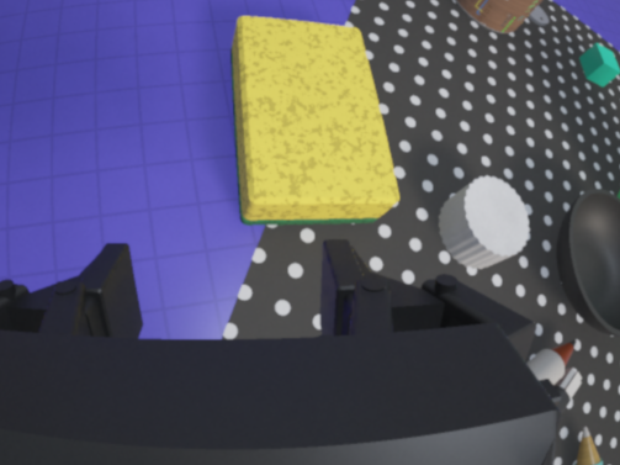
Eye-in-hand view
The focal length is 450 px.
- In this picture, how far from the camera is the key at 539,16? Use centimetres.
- 32.8 cm.
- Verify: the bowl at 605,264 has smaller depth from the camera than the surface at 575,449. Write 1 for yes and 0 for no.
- 0
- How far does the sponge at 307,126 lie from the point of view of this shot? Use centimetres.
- 18.7 cm.
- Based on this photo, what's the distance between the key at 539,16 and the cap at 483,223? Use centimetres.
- 25.4 cm.
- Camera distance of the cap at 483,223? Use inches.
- 8.0 in.
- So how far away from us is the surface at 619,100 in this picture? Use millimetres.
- 333 mm.
